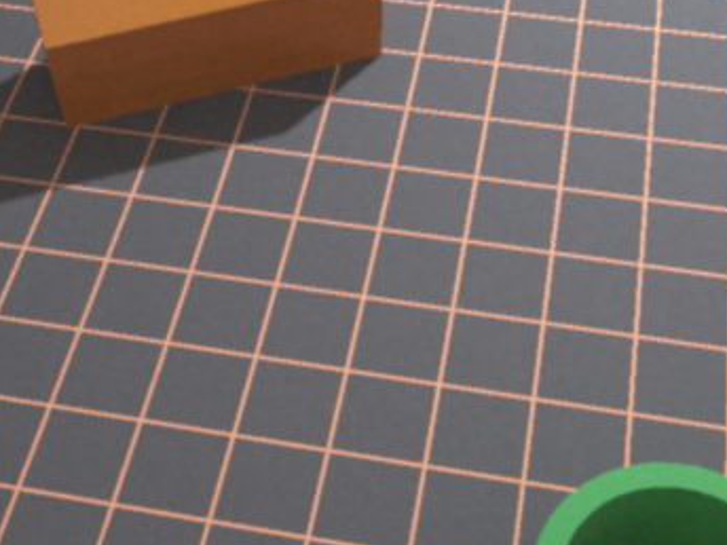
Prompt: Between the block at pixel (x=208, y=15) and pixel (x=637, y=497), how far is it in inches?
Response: Approximately 11.4 in.

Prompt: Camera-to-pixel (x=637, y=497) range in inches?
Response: I'd say 15.6 in.

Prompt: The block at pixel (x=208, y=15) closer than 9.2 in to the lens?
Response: No.

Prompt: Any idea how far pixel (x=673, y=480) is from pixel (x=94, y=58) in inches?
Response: Around 12.3 in.

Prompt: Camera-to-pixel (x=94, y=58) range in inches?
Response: Looks like 21.2 in.

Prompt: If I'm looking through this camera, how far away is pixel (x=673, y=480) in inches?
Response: About 15.5 in from the camera.

